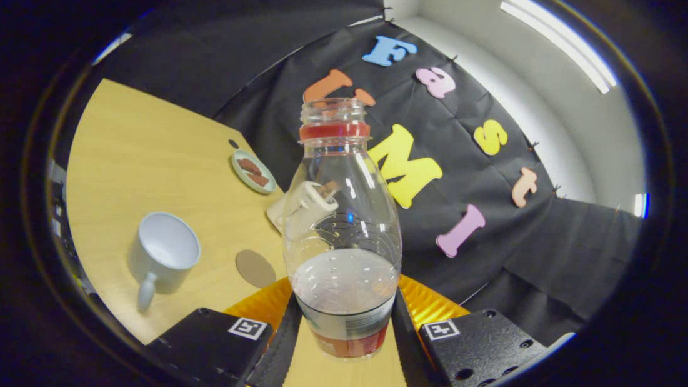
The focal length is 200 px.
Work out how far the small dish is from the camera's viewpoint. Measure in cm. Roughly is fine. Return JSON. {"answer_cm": 62}
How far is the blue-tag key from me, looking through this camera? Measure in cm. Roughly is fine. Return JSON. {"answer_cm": null}
